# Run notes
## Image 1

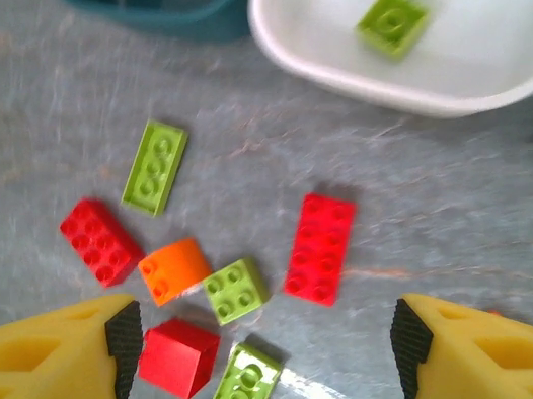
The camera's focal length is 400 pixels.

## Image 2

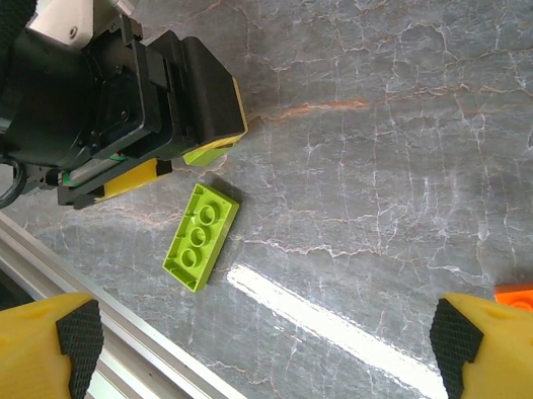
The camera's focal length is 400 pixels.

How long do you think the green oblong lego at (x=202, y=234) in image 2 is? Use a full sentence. Measured along its longest side, the green oblong lego at (x=202, y=234) in image 2 is about 6.6 centimetres.
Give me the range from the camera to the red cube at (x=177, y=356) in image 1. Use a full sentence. Measured from the camera, the red cube at (x=177, y=356) in image 1 is 24.6 centimetres away.
